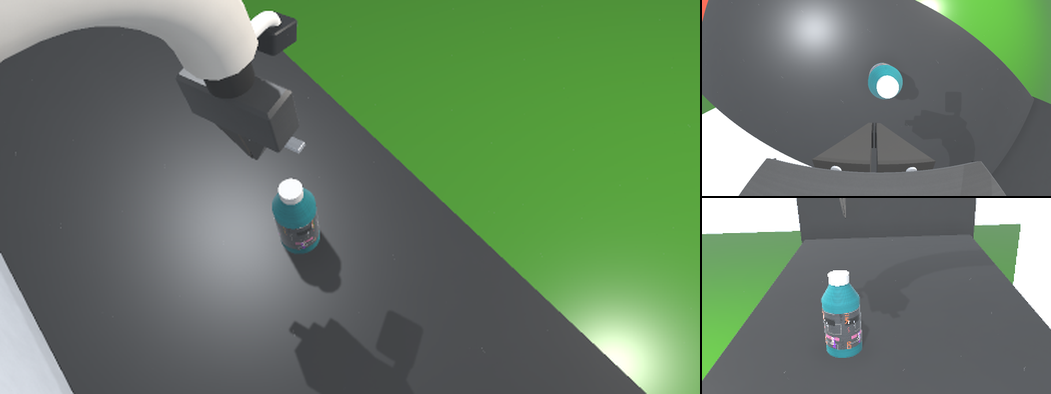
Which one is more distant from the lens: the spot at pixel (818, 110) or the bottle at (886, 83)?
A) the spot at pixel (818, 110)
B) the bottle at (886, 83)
A
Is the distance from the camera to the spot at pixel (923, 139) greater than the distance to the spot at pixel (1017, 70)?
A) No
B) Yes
A
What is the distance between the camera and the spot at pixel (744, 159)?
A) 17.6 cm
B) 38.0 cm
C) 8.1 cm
B
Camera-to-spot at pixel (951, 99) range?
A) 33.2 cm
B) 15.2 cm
A
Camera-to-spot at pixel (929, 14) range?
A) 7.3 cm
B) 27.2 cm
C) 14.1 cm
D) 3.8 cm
B
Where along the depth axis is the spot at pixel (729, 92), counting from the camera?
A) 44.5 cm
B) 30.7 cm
B
